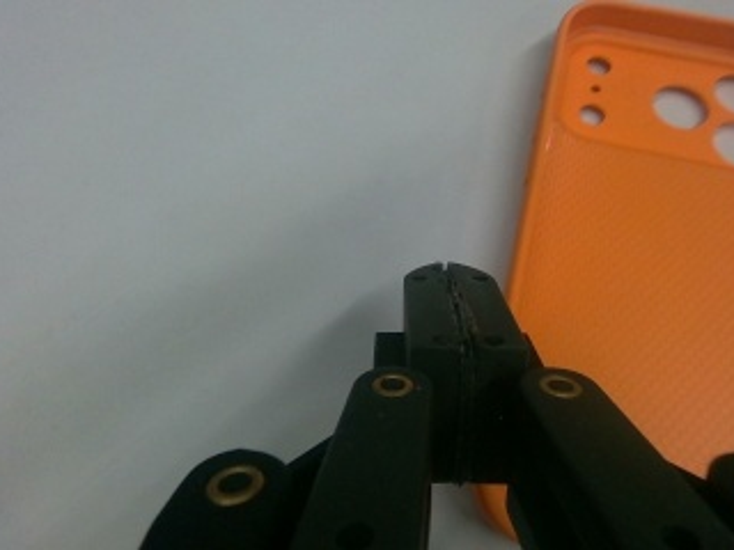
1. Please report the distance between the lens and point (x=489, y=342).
around 7.7 centimetres
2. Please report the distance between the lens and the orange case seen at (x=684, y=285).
around 11.9 centimetres
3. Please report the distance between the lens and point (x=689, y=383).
around 11.0 centimetres
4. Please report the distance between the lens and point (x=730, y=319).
around 11.5 centimetres
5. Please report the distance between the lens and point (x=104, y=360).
around 12.6 centimetres
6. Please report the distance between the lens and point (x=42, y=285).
around 13.7 centimetres
